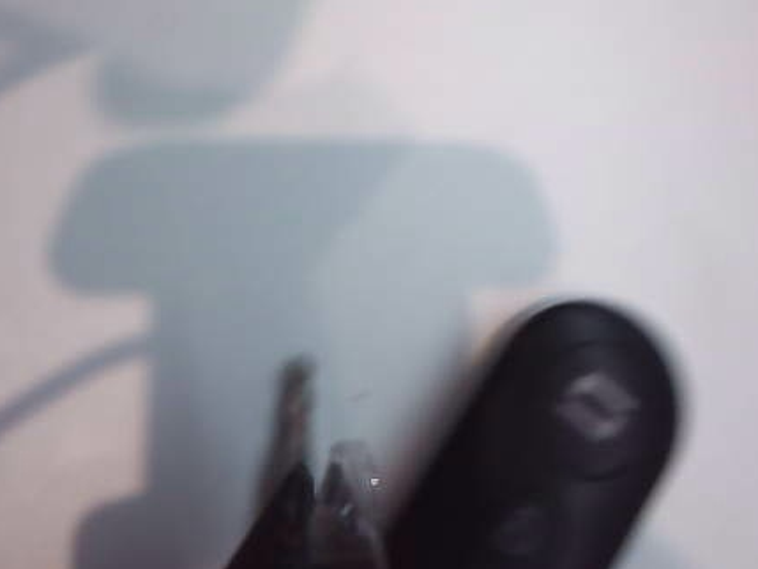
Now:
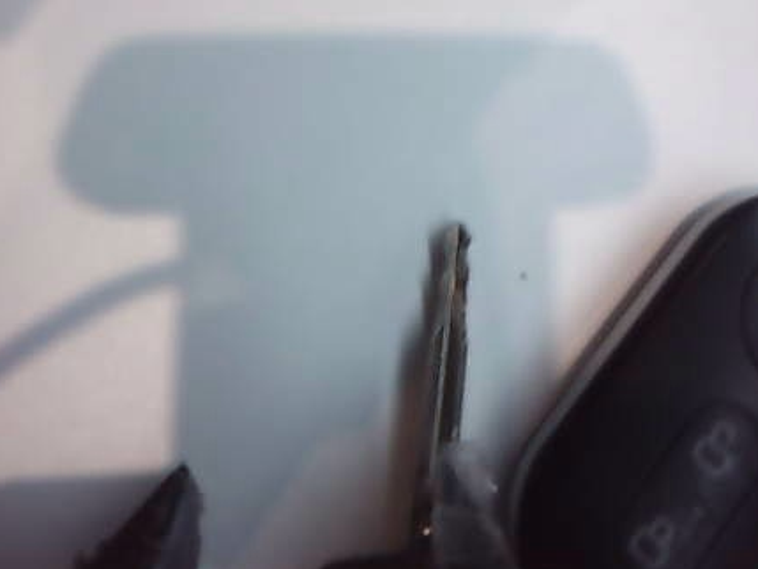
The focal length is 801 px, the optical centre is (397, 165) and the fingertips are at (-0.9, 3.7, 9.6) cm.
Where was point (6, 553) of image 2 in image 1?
out of view
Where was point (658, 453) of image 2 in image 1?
[471, 542]
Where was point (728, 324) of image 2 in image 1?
[526, 421]
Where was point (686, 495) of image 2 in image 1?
out of view
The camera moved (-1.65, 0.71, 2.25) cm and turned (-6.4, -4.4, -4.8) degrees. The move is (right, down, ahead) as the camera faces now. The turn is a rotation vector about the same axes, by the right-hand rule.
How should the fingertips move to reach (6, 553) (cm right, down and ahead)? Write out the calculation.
In image 1: out of view, so can't triangulate
Estimated depth ≈ 10.8 cm
Right of the camera = (x - centre x) × depth / focal length = (6 - 397) × 10.8 / 801 = -5.3 cm
Down from the camera = (y - centre y) × depth / focal length = (553 - 165) × 10.8 / 801 = 5.2 cm
Offset = (right, down, depth) - fingertips = (-5.3, 5.2, 10.8) - (-0.9, 3.7, 9.6) = (-4.4, 1.5, 1.2) cm
Between the fingers? no
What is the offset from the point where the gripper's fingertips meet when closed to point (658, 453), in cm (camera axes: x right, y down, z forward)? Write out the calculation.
In image 1: (471, 542)
Lens distortion: small
With the camera's turn undone = (471, 542) rotated by (6.4, 4.4, 4.8) degrees = (502, 448)
Disparity in x = 502 - 658 = -156 px
Pixels from centre = 502 - 397 = 105 px
Depth = (focal length × move right - pixels from centre × move ahead) / disparity = (801 × (-1.65) - 105 × 2.25) / (-156) = (-1321.65 - 236.25) / (-156) = -1557.9 / (-156) = 10.0 cm
Right of the camera = (x - centre x) × depth / focal length = (658 - 397) × 10.0 / 801 = 3.3 cm
Down from the camera = (y - centre y) × depth / focal length = (453 - 165) × 10.0 / 801 = 3.6 cm
Offset = (right, down, depth) - fingertips = (3.3, 3.6, 10.0) - (-0.9, 3.7, 9.6) = (4.2, -0.1, 0.4) cm
Between the fingers? maybe
